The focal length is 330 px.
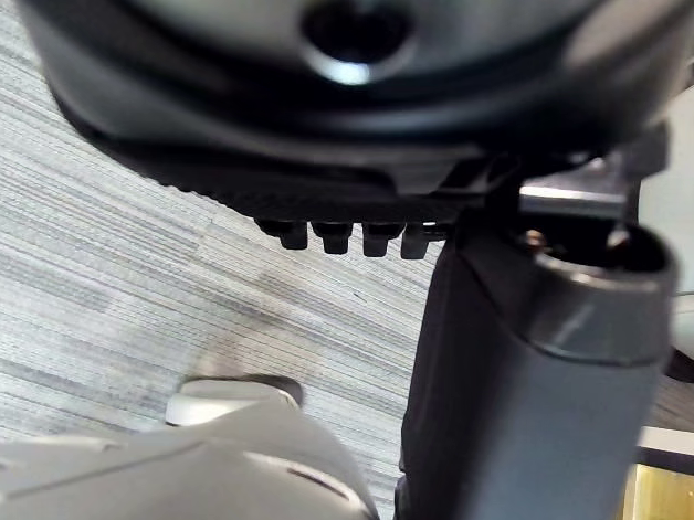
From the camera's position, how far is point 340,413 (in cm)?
54.8

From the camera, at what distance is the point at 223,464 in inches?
4.44

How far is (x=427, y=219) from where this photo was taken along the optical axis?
62 millimetres

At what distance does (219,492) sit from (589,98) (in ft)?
0.410

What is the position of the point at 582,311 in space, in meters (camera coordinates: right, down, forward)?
(0.026, 0.006, 0.035)

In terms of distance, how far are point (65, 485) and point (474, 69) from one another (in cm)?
15.4

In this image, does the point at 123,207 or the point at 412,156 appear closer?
the point at 412,156

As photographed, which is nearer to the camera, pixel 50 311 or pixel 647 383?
pixel 647 383

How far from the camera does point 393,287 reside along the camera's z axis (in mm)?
626

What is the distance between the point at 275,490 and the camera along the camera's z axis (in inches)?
4.04

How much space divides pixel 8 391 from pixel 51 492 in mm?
463

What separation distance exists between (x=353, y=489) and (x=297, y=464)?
25 mm

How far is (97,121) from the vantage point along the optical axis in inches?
1.97

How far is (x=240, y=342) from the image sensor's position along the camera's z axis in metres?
0.516

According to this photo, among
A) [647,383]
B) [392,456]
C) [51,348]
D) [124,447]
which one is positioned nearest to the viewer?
[647,383]

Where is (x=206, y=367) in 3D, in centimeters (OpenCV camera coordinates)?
(-20.9, 16.0, 49.3)

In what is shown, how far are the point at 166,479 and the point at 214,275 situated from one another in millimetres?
455

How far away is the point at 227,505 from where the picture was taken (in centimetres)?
10.8

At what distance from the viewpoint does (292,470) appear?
0.401ft

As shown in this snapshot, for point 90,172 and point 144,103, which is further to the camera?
point 90,172

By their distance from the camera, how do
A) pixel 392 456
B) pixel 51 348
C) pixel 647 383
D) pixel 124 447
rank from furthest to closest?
pixel 392 456 > pixel 51 348 > pixel 124 447 > pixel 647 383

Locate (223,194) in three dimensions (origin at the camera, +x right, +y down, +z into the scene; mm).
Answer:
(-22, -12, 62)

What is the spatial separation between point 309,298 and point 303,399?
16.5 cm
